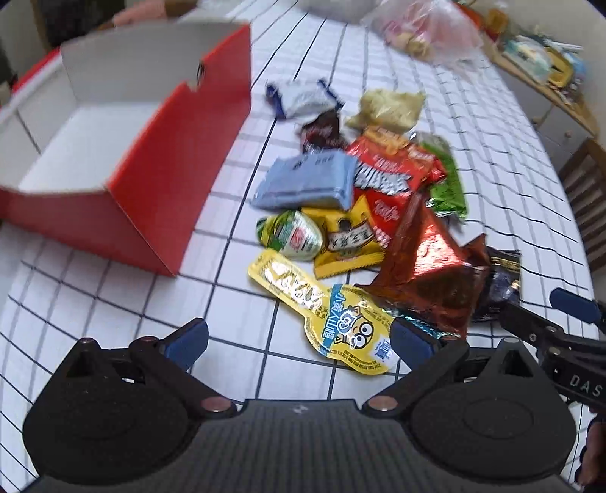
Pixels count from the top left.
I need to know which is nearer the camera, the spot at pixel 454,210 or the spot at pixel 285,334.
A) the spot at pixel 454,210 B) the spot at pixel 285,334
B)
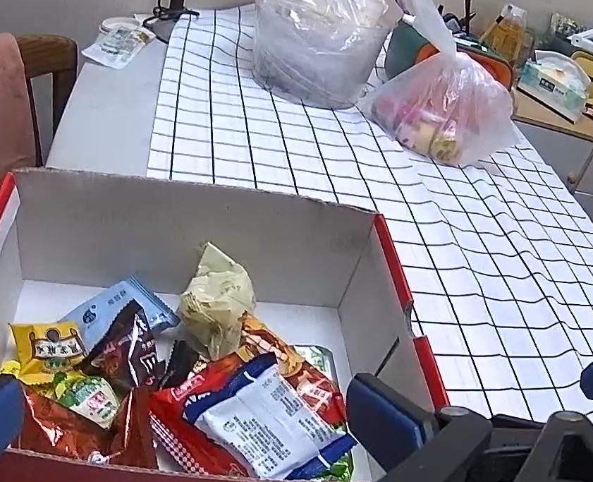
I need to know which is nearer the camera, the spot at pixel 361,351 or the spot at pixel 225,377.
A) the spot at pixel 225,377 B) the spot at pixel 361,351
A)
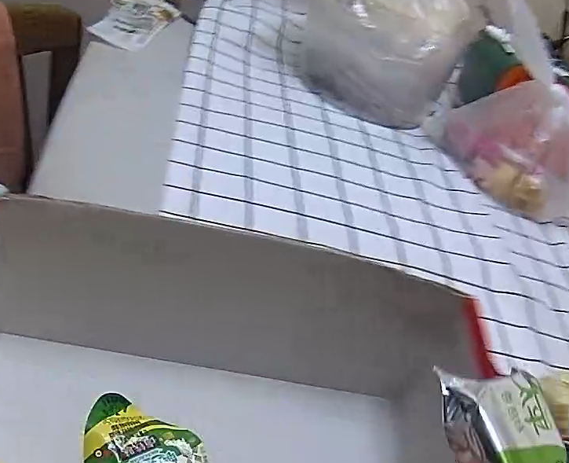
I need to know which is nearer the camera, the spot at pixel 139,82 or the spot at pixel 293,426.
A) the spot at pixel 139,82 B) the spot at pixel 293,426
B)
